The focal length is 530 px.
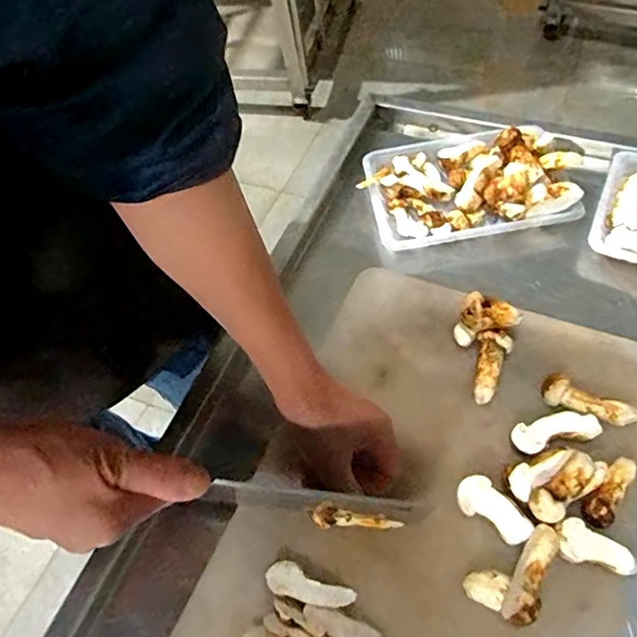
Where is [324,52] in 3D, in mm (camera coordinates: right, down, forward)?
(21, -766, 1526)

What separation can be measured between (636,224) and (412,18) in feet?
6.259

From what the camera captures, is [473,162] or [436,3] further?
[436,3]

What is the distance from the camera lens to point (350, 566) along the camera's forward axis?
39.8 cm

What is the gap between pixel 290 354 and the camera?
37.2cm

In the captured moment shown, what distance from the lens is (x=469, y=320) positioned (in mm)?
446

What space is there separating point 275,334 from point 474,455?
0.199 metres

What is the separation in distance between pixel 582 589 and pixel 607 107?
1467mm

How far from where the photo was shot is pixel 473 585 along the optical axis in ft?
1.201

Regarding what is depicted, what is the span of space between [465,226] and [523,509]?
290mm

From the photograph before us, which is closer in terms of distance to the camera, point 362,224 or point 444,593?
point 444,593

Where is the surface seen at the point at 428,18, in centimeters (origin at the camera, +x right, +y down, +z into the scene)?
(43.5, -117.9, 204.6)

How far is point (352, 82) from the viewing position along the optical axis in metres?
1.538

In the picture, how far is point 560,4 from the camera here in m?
1.399

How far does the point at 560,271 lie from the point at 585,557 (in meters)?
0.280

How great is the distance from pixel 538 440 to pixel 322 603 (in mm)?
204

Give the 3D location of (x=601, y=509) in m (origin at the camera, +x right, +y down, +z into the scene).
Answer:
(0.208, 0.140, 0.376)

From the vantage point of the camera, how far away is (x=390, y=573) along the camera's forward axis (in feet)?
1.290

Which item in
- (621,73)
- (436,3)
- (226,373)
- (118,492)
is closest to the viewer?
(118,492)

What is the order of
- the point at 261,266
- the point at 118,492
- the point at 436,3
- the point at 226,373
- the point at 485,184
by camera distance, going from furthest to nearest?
1. the point at 436,3
2. the point at 485,184
3. the point at 226,373
4. the point at 261,266
5. the point at 118,492

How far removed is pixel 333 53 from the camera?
1.542 m

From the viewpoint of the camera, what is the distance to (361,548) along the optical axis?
0.403 m

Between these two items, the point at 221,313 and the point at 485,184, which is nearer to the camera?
the point at 221,313
